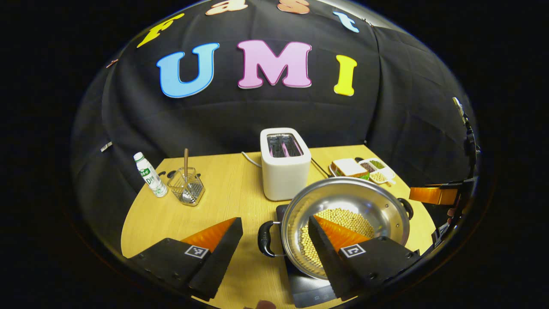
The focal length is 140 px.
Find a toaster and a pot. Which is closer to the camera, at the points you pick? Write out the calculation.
Toaster: at (285, 165), depth ≈ 31.4 cm
Pot: at (343, 214), depth ≈ 26.6 cm
Compare the depths: 26.6 < 31.4
Closer to the camera: pot
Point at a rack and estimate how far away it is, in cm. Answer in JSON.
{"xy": [187, 189], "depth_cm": 33.8}
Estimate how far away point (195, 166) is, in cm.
54.9
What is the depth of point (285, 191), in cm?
37.2
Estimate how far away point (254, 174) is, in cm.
51.3
